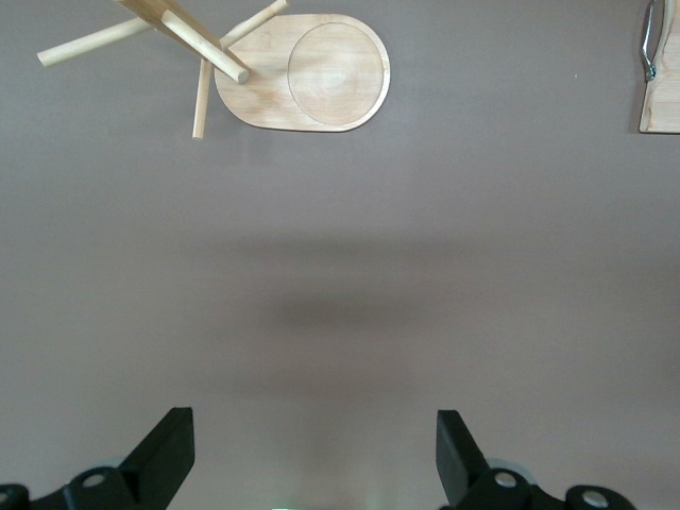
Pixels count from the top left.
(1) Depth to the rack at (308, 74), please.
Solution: The range from the camera to the rack at (308, 74) is 49.8cm.
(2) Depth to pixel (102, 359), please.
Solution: The range from the camera to pixel (102, 359) is 61.0cm.
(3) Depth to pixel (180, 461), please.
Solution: The range from the camera to pixel (180, 461) is 13.7cm.
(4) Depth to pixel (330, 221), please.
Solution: The range from the camera to pixel (330, 221) is 55.3cm.
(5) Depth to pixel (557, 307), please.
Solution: The range from the camera to pixel (557, 307) is 57.9cm.
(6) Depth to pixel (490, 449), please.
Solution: The range from the camera to pixel (490, 449) is 64.2cm.
